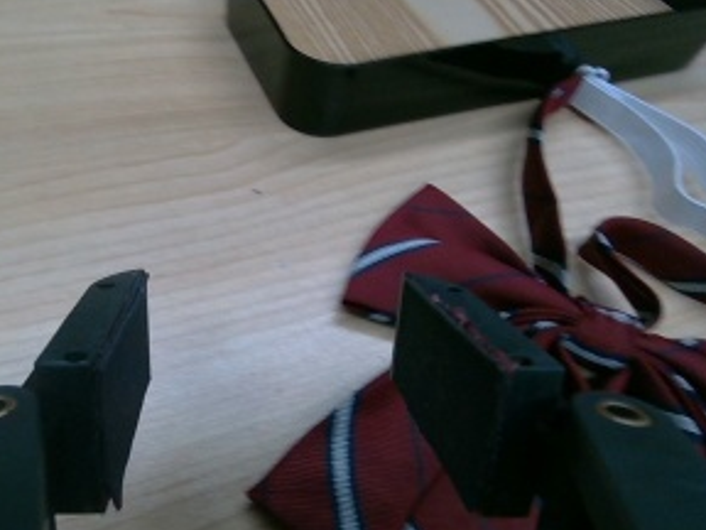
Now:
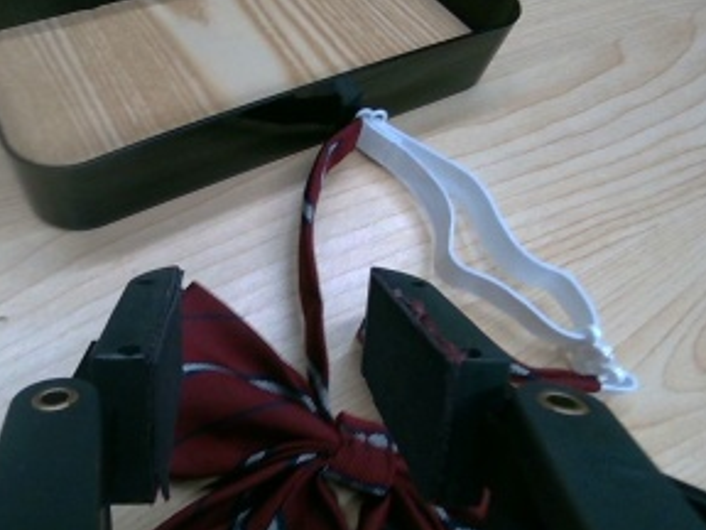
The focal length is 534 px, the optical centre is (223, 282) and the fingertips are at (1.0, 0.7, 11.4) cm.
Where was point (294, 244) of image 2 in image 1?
[513, 173]
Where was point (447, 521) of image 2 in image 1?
[693, 395]
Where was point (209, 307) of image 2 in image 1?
[446, 205]
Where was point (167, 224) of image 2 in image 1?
[396, 143]
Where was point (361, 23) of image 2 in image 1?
[575, 4]
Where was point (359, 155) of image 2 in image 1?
[571, 112]
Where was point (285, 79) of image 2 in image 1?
[502, 34]
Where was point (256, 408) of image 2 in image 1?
[493, 277]
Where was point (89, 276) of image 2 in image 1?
[330, 171]
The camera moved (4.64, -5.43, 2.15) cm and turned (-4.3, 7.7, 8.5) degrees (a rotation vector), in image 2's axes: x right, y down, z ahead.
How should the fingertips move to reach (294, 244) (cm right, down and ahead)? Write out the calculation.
Match in image 1: (513, 173)
Lens distortion: small
With the camera's turn undone = (513, 173) rotated by (4.3, -7.7, -8.5) degrees = (410, 103)
Shift in y = 103 - 244 = -141 px
Pixels from centre = 103 - 282 = -179 px
Depth = (focal length * move down - pixels from centre * move ahead) / shift = (534 * (-5.43) - (-179) * 2.15) / (-141) = (-2899.62 - (-384.85)) / (-141) = -2514.77 / (-141) = 17.8 cm
Right of the camera = (x - centre x) * depth / focal length = (294 - 223) * 17.8 / 534 = 2.4 cm
Down from the camera = (y - centre y) * depth / focal length = (244 - 282) * 17.8 / 534 = -1.3 cm
Offset = (right, down, depth) - fingertips = (2.4, -1.3, 17.8) - (1.0, 0.7, 11.4) = (1.4, -2.0, 6.4) cm
Between the fingers? no
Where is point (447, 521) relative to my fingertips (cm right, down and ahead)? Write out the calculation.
Match in image 1: (693, 395)
Lens distortion: small
With the camera's turn undone = (693, 395) rotated by (4.3, -7.7, -8.5) degrees = (583, 287)
Shift in y = 287 - 521 = -234 px
Pixels from centre = 287 - 282 = 5 px
Depth = (focal length * move down - pixels from centre * move ahead) / shift = (534 * (-5.43) - 5 * 2.15) / (-234) = (-2899.62 - 10.75) / (-234) = -2910.37 / (-234) = 12.4 cm
Right of the camera = (x - centre x) * depth / focal length = (447 - 223) * 12.4 / 534 = 5.2 cm
Down from the camera = (y - centre y) * depth / focal length = (521 - 282) * 12.4 / 534 = 5.5 cm
Offset = (right, down, depth) - fingertips = (5.2, 5.5, 12.4) - (1.0, 0.7, 11.4) = (4.2, 4.8, 1.0) cm
Between the fingers? no
